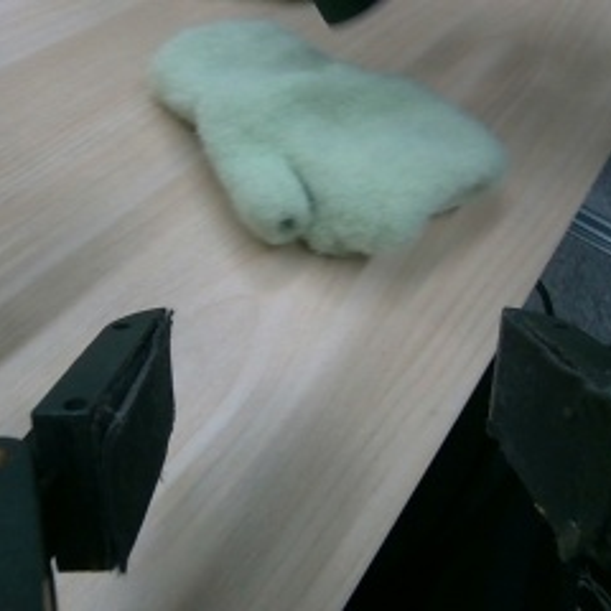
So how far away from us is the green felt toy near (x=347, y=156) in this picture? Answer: 16.0 centimeters
